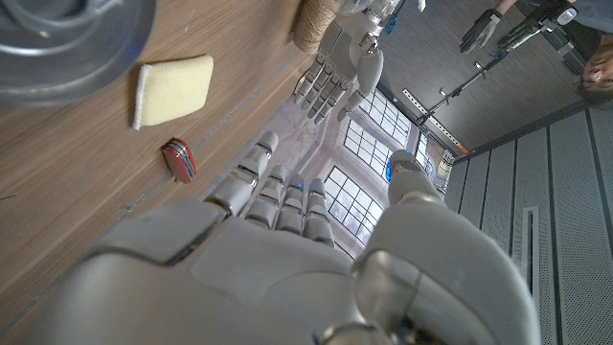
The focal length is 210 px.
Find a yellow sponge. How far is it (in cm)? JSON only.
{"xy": [173, 81], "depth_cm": 24.0}
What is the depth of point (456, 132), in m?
2.140
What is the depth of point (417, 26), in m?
1.722
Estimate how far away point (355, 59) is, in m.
0.365
